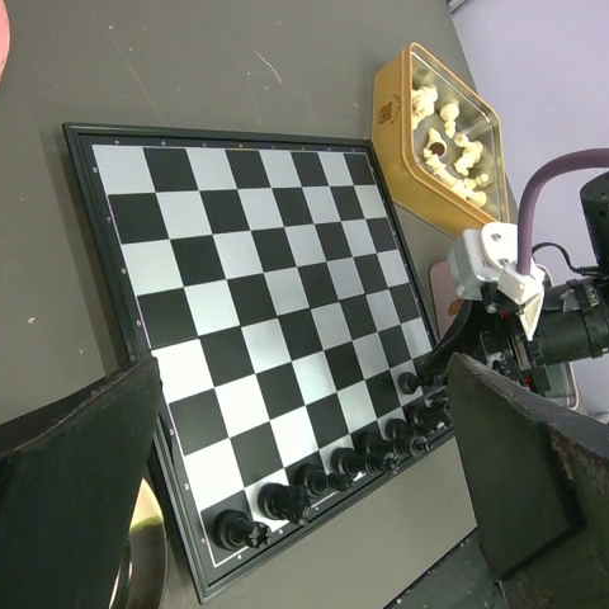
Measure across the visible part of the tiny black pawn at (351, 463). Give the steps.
Real size ≈ 2.5 cm
Edges: (333, 456), (364, 468)
Apparent size = √((364 - 333)² + (468 - 456)²) = 33 px
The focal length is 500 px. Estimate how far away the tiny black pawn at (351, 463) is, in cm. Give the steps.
Distance = focal length × real size / apparent size = 500 × 2.5 / 33 = 37.9 cm
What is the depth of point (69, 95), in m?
0.349
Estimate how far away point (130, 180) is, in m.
0.340
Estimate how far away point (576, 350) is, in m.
0.347
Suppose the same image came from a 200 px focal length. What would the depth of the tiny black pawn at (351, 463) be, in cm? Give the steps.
Distance = focal length × real size / apparent size = 200 × 2.5 / 33 = 15.2 cm
